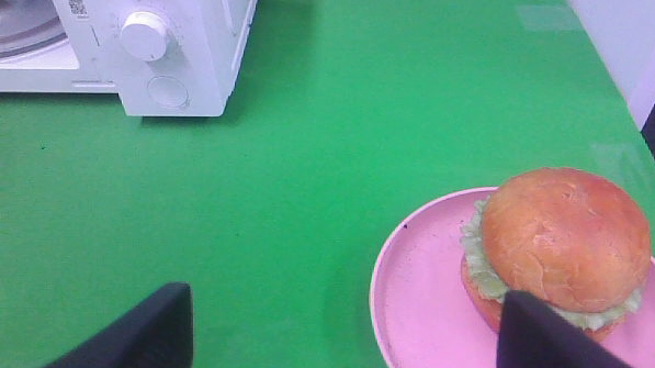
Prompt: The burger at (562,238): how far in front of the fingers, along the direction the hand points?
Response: about 18.1 centimetres

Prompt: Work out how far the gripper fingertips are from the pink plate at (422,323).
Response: about 27.6 centimetres

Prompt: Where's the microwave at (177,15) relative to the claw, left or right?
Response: left

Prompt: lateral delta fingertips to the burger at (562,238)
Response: 12.5 centimetres right

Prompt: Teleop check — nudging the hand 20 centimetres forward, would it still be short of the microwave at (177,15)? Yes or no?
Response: yes

